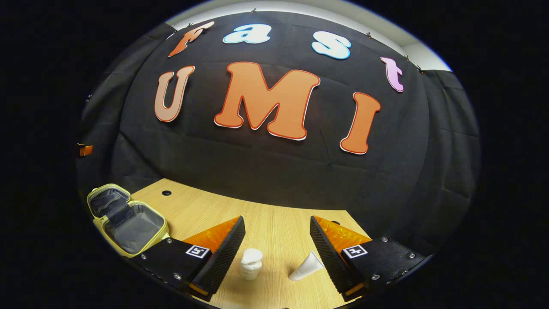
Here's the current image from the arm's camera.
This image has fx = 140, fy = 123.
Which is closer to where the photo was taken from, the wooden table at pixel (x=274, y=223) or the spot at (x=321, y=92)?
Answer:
spot at (x=321, y=92)
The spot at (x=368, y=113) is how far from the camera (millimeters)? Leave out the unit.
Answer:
448
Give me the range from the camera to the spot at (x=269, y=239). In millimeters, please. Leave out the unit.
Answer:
399
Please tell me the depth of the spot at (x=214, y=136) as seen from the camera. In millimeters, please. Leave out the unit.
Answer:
487
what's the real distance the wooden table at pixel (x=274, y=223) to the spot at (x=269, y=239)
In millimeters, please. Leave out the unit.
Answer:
106
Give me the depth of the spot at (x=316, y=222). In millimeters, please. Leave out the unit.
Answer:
125
